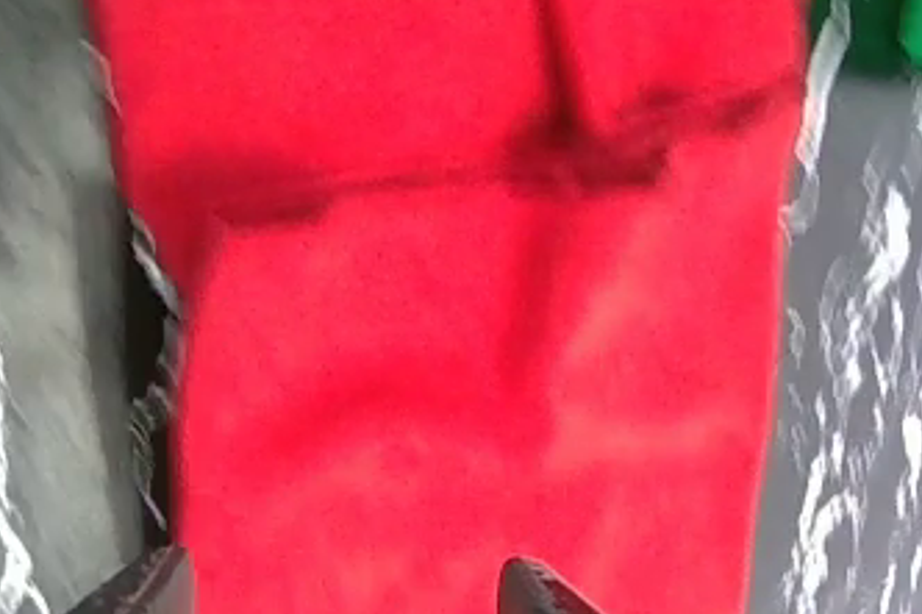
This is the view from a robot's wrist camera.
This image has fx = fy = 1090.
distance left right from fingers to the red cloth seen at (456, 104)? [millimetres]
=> right 25 millimetres
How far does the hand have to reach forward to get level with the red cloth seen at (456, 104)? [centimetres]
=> 15.7 centimetres
